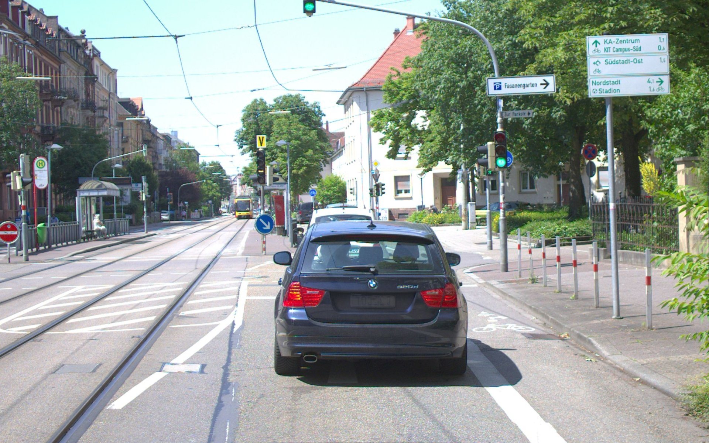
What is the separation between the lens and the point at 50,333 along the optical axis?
15975mm

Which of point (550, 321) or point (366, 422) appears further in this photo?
point (550, 321)

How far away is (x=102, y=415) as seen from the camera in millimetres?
9271

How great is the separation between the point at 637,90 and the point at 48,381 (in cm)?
811

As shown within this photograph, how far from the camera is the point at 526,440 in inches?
337

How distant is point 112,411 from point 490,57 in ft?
126

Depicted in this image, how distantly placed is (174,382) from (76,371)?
1.18 metres

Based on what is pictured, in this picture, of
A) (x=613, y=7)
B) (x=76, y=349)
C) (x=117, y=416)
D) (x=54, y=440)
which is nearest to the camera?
(x=54, y=440)

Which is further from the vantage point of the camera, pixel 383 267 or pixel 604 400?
pixel 383 267

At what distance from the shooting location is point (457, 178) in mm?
77732

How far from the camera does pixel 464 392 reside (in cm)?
1069

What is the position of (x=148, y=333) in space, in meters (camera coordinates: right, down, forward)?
(-2.49, 1.42, 15.43)

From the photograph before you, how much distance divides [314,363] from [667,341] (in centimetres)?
488

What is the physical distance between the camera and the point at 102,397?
10284 millimetres

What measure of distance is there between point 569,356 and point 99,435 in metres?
6.42

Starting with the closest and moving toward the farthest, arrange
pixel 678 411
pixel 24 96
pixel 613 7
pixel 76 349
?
pixel 678 411, pixel 76 349, pixel 613 7, pixel 24 96

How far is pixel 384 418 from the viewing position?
941cm

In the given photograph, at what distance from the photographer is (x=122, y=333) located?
15.4 m

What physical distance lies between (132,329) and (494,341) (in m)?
4.57

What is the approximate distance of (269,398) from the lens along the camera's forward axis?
1043cm

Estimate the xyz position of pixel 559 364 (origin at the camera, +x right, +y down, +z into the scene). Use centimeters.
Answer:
(211, 149, 1286)

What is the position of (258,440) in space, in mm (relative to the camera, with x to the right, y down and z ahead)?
(-628, 1488, 8463)

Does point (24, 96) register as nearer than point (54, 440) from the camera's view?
No
